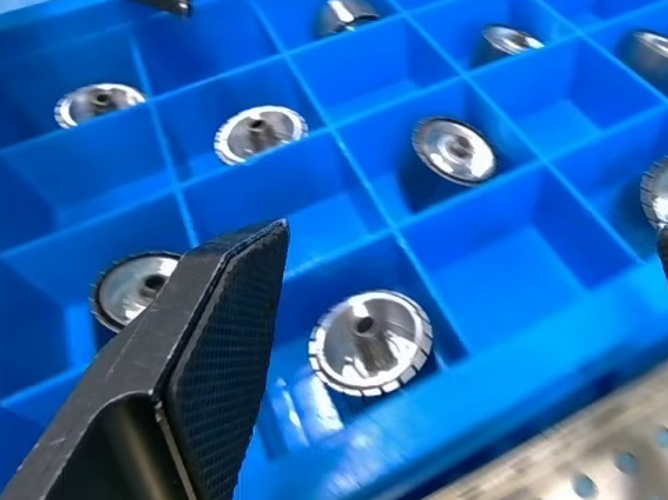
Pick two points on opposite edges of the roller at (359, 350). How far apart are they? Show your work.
Physical span ≈ 3.4 cm
Edges: (320, 377), (422, 309)
Span in pixels = √((422 − 320)² + (377 − 309)²) = 123 px
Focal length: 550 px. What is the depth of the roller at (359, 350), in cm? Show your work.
Distance from the camera = focal length × physical span ÷ span in pixels = 550 × 3.4 ÷ 123 = 15.2 cm
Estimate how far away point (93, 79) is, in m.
0.224
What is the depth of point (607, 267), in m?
0.167
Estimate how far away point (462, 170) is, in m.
0.188
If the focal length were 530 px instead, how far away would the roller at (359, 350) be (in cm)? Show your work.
Distance from the camera = focal length × physical span ÷ span in pixels = 530 × 3.4 ÷ 123 = 14.7 cm
